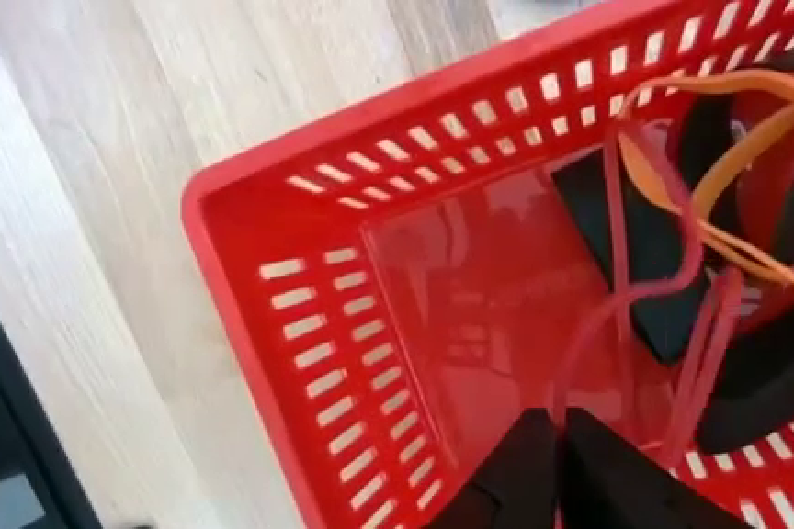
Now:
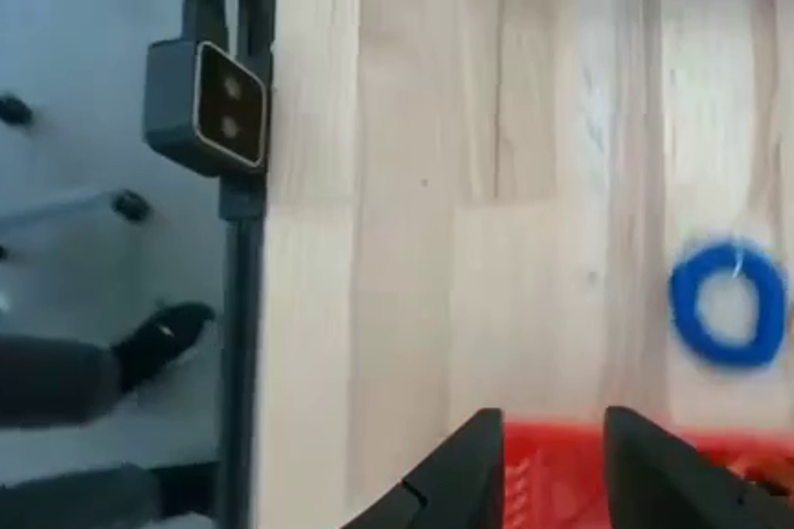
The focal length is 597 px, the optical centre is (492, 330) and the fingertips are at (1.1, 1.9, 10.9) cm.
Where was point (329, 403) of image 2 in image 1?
[76, 281]
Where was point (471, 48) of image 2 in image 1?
out of view
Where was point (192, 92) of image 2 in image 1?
out of view
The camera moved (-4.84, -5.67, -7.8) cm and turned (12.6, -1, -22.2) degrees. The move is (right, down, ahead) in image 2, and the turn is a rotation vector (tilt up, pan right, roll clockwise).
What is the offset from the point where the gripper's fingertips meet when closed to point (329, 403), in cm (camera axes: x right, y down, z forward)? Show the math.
Same point in image 1: (76, 281)
Lens distortion: small
With the camera's turn undone = (76, 281) rotated by (-12.6, 1, 22.2) degrees = (123, 262)
Disparity in x = 123 − 329 = -206 px
Pixels from centre = 123 − 492 = -369 px
Depth = (focal length × move right − pixels from centre × move ahead) / disparity = (597 × (-4.84) − (-369) × (-7.8)) / (-206) = (-2889.48 − 2878.2) / (-206) = -5767.68 / (-206) = 28.0 cm
Right of the camera = (x − centre x) × depth / focal length = (329 − 492) × 28.0 / 597 = -7.6 cm
Down from the camera = (y − centre y) × depth / focal length = (403 − 330) × 28.0 / 597 = 3.4 cm
Offset = (right, down, depth) − fingertips = (-7.6, 3.4, 28.0) − (1.1, 1.9, 10.9) = (-8.7, 1.5, 17.1) cm
If I closed now, would that point be between the fingertips? no
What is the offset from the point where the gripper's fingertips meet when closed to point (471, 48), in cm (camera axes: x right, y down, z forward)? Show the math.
Same point in image 1: out of view, so can't triangulate
Depth ≈ 27.3 cm
Right of the camera = (x − centre x) × depth / focal length = (471 − 492) × 27.3 / 597 = -1.0 cm
Down from the camera = (y − centre y) × depth / focal length = (48 − 330) × 27.3 / 597 = -12.9 cm
Offset = (right, down, depth) − fingertips = (-1.0, -12.9, 27.3) − (1.1, 1.9, 10.9) = (-2.1, -14.8, 16.4) cm
If I closed now, would that point be between the fingertips? no
